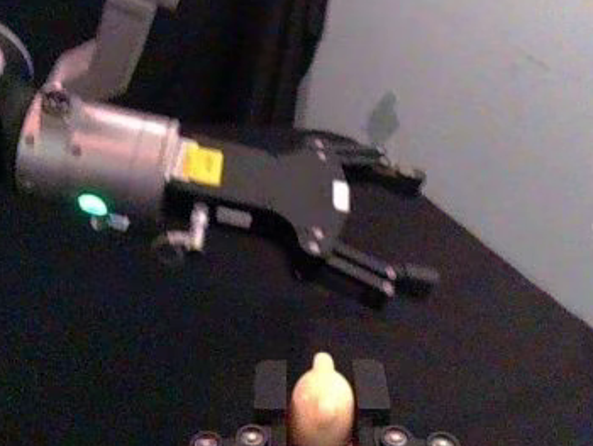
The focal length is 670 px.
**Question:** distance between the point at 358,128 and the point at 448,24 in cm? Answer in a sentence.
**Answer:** The segment joining the point at 358,128 and the point at 448,24 has a length of 21.1 cm.

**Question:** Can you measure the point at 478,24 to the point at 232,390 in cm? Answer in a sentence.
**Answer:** Measured point to point, the point at 478,24 and the point at 232,390 are 45.3 cm apart.

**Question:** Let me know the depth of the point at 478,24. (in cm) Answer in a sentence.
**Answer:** The distance from the camera to the point at 478,24 comes out to 66.4 cm.

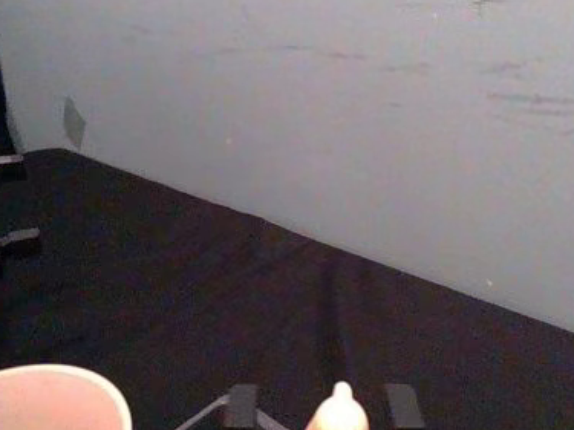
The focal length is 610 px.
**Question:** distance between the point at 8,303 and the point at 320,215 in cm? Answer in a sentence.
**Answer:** The segment joining the point at 8,303 and the point at 320,215 has a length of 28.7 cm.

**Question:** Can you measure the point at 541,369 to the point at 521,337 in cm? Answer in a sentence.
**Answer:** Measured point to point, the point at 541,369 and the point at 521,337 are 3.1 cm apart.

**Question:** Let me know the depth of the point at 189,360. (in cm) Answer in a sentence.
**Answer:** The distance from the camera to the point at 189,360 comes out to 43.5 cm.

